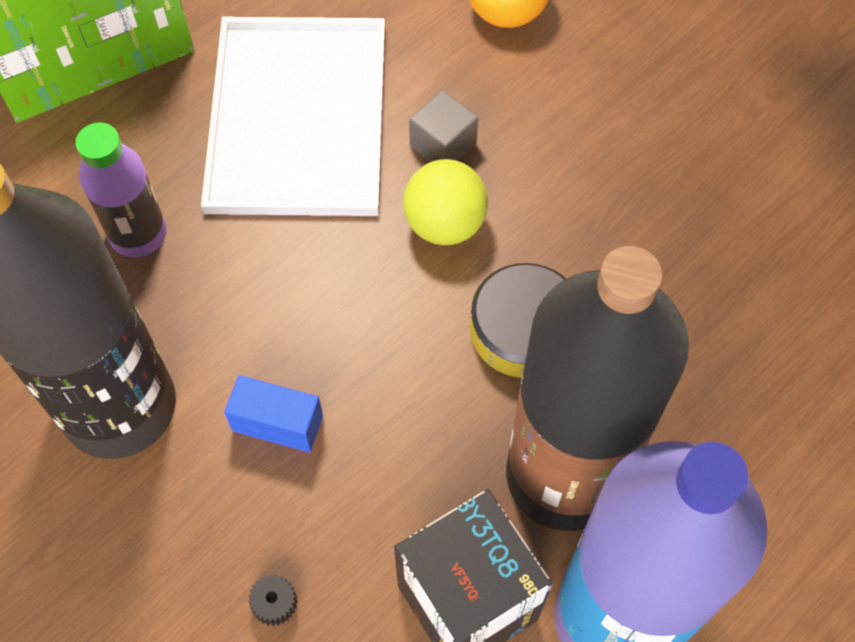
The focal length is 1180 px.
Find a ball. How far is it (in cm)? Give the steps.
Location: (445, 202)
Opposite edges: (403, 202), (488, 202)
Size in pixels = 488 − 403 = 85 px
True size ≈ 6.5 cm
Depth = focal length × true size / size in pixels = 1180 × 6.5 / 85 = 90.2 cm
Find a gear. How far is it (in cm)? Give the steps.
Location: (269, 592)
Opposite edges: (261, 578), (284, 622)
Size in pixels = √((284 − 261)² + (622 − 578)²) = 50 px
True size ≈ 3.4 cm
Depth = focal length × true size / size in pixels = 1180 × 3.4 / 50 = 80.2 cm
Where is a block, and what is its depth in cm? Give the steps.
Location: (274, 413)
Opposite edges: (228, 400), (319, 425)
Size in pixels = √((319 − 228)² + (425 − 400)²) = 94 px
True size ≈ 6.8 cm
Depth = focal length × true size / size in pixels = 1180 × 6.8 / 94 = 85.4 cm
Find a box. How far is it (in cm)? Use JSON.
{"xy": [472, 575], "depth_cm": 72.2}
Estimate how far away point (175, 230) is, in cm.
95.5
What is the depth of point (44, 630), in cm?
81.6
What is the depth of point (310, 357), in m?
0.906
